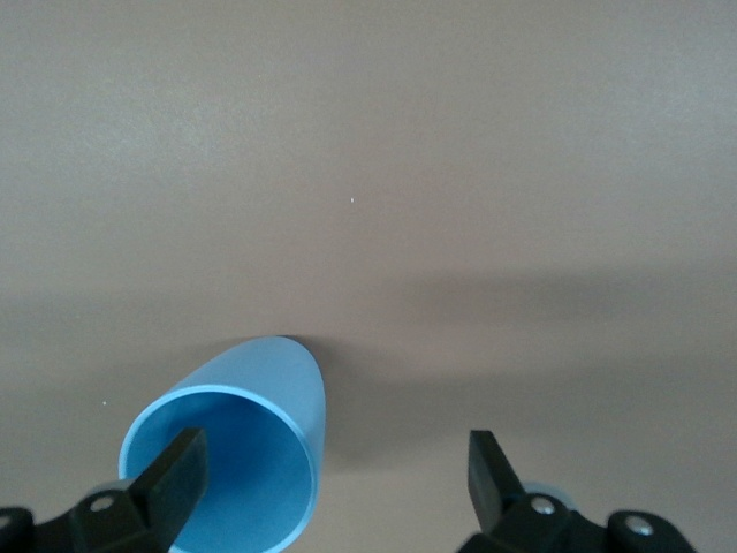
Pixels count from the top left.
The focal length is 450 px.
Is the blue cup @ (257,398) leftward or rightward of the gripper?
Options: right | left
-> left
